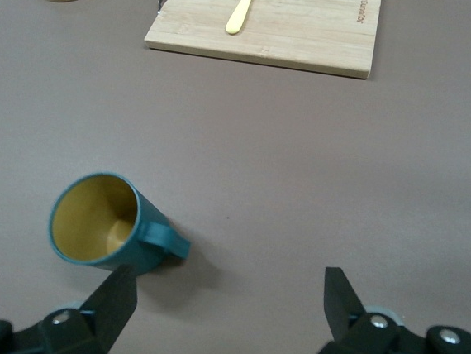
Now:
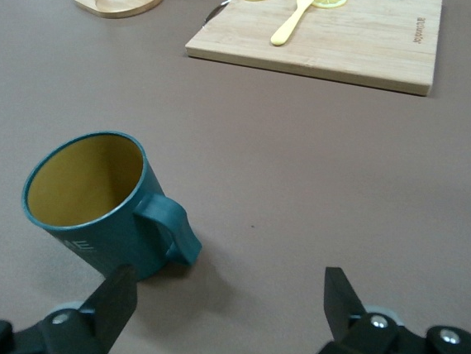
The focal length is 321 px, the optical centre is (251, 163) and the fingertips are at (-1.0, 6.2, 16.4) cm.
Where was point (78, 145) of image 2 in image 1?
[80, 185]
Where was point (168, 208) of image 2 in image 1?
[163, 232]
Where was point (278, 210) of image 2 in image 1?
[247, 201]
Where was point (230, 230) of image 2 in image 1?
[209, 222]
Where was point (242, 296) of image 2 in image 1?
[228, 275]
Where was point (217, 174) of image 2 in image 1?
[193, 173]
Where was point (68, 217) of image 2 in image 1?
[83, 238]
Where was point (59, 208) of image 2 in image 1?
[75, 232]
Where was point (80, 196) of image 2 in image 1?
[88, 221]
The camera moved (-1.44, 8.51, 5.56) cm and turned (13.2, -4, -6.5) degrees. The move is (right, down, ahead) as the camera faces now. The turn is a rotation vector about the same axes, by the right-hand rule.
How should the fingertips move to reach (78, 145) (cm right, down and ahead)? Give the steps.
Same point in image 1: (80, 185)
Lens distortion: small
With the camera's turn undone = (80, 185) rotated by (-13.2, 4, 6.5) degrees = (97, 241)
Shift in y = 241 - 145 = 96 px
Pixels from centre = 241 - 163 = 78 px
Depth = (focal length × move down - pixels from centre × move ahead) / shift = (321 × 8.51 - 78 × 5.56) / 96 = (2731.71 - 433.68) / 96 = 2298.03 / 96 = 23.9 cm
Right of the camera = (x - centre x) × depth / focal length = (78 - 251) × 23.9 / 321 = -12.9 cm
Down from the camera = (y - centre y) × depth / focal length = (145 - 163) × 23.9 / 321 = -1.3 cm
From the fingertips = (right, down, depth) - fingertips = (-12.9, -1.3, 23.9) - (-1.0, 6.2, 16.4) = (-11.9, -7.5, 7.5) cm
Between the fingers? no
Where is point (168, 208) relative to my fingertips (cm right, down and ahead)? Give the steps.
Same point in image 1: (163, 232)
Lens distortion: small
With the camera's turn undone = (163, 232) rotated by (-13.2, 4, 6.5) degrees = (169, 303)
Shift in y = 303 - 208 = 95 px
Pixels from centre = 303 - 163 = 140 px
Depth = (focal length × move down - pixels from centre × move ahead) / shift = (321 × 8.51 - 140 × 5.56) / 95 = (2731.71 - 778.4) / 95 = 1953.31 / 95 = 20.6 cm
Right of the camera = (x - centre x) × depth / focal length = (168 - 251) × 20.6 / 321 = -5.3 cm
Down from the camera = (y - centre y) × depth / focal length = (208 - 163) × 20.6 / 321 = 2.9 cm
From the fingertips = (right, down, depth) - fingertips = (-5.3, 2.9, 20.6) - (-1.0, 6.2, 16.4) = (-4.3, -3.3, 4.2) cm
Between the fingers? no
